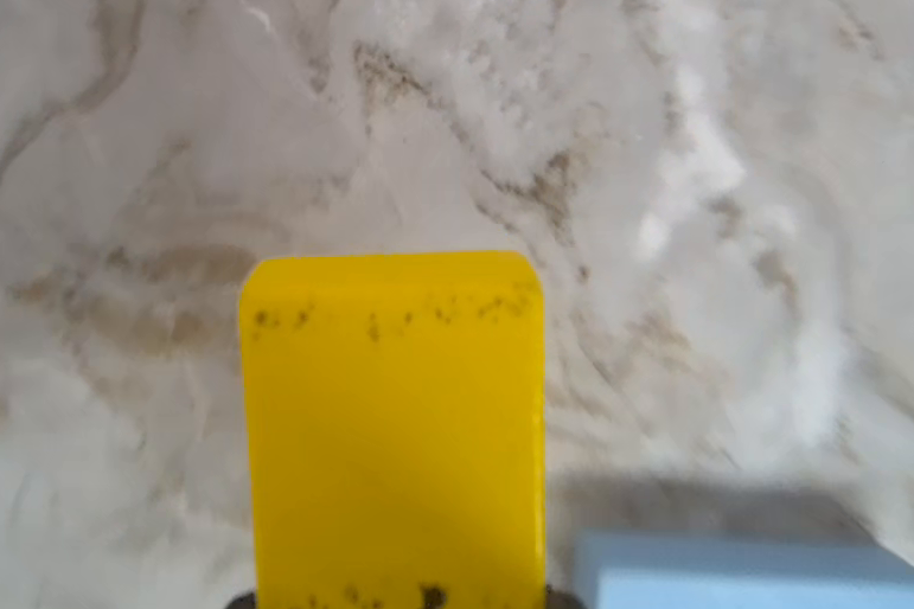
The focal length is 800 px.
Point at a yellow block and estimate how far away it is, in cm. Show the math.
Location: (394, 357)
Opposite edges: (256, 561), (544, 560)
Span in the image = sqrt((544 - 256)^2 + (561 - 560)^2) = 288 px
Physical span ≈ 2.9 cm
Distance from the camera = focal length * physical span / span in the image = 800 * 2.9 / 288 = 8.1 cm
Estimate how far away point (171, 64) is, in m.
0.142
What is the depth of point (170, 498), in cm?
14.5
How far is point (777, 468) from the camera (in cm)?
15.1
